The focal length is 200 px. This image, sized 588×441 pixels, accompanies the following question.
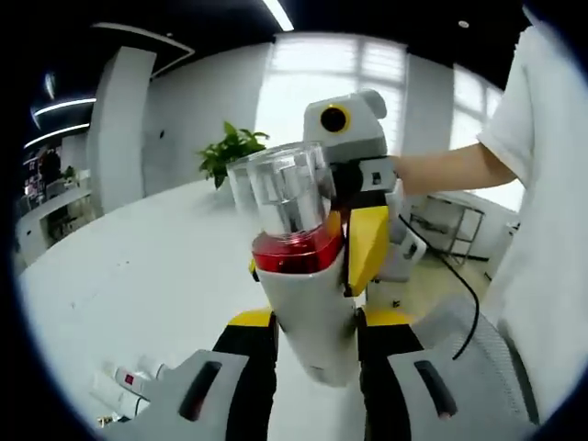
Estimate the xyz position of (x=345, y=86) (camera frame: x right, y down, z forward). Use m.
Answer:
(0.371, -1.569, 1.760)

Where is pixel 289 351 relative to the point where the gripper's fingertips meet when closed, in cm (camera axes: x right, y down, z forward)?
(-3.2, 13.7, 12.3)

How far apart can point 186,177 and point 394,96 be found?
293.5 centimetres

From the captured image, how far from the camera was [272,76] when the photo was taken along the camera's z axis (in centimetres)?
178.5

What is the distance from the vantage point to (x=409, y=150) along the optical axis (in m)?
1.909

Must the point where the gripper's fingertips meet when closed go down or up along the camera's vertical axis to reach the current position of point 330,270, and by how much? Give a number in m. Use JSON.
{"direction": "up", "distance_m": 0.032}

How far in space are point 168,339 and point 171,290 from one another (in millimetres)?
126

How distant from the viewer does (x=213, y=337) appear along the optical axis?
240mm

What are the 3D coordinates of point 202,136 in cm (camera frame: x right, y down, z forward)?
(-147.7, -120.2, 209.8)

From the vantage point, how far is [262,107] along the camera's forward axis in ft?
6.363

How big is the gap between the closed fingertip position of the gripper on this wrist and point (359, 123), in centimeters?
14.7

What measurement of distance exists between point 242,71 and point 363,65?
1.494m

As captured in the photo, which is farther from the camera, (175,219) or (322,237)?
(175,219)

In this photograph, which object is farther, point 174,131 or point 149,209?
point 174,131

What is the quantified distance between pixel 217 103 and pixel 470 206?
3434mm

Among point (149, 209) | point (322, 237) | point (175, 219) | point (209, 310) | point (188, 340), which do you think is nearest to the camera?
point (322, 237)

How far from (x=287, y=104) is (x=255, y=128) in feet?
1.534

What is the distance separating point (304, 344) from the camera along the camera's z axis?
0.306 feet

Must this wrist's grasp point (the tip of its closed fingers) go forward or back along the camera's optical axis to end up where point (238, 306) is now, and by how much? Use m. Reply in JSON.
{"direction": "forward", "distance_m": 0.193}

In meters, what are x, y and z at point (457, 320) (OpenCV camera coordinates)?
(0.170, 0.110, 0.161)

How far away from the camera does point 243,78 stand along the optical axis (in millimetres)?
1805

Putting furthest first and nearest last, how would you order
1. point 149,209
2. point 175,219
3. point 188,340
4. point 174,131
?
point 174,131 > point 149,209 > point 175,219 > point 188,340

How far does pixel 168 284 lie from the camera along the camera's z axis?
31.9cm

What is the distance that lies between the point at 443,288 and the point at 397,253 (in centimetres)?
90.1

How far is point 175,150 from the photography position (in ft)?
7.114

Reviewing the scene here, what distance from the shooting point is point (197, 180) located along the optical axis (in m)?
2.333

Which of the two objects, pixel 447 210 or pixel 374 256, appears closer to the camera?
pixel 374 256
